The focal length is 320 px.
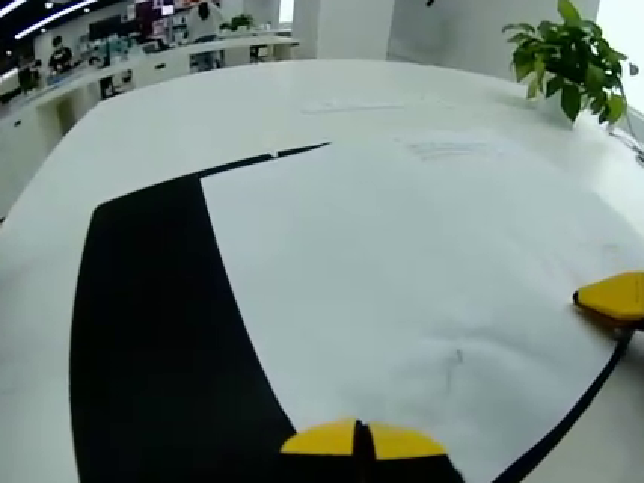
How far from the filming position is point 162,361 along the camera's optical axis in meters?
0.136

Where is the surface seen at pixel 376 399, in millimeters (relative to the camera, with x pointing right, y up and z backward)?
(22, -67, -121)

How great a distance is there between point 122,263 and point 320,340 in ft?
0.491

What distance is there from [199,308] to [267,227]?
7.5 cm

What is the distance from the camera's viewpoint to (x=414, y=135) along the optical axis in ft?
1.139

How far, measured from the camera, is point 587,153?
46.4 centimetres

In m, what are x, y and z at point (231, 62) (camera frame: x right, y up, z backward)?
(-1.423, 2.715, -4.142)

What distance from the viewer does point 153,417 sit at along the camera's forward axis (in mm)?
114

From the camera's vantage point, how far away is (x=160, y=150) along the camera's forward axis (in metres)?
0.339

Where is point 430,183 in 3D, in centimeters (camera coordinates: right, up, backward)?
(9.1, 5.1, -25.8)

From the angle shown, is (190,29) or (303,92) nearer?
(303,92)

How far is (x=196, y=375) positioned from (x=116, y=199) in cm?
21.2

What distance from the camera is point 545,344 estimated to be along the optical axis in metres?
0.133

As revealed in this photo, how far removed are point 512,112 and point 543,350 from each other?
2.186 feet

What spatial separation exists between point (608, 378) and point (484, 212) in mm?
156

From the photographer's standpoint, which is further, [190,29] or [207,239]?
[190,29]

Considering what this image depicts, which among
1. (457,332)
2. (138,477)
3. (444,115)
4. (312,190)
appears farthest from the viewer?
(444,115)

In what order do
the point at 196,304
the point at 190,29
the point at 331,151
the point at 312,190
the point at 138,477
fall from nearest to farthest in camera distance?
the point at 138,477 → the point at 196,304 → the point at 312,190 → the point at 331,151 → the point at 190,29

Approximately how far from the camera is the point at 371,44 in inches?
101.57

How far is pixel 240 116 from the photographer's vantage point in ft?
1.372

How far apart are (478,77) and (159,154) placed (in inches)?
47.60

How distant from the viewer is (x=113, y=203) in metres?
0.252

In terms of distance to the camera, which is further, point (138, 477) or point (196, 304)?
point (196, 304)
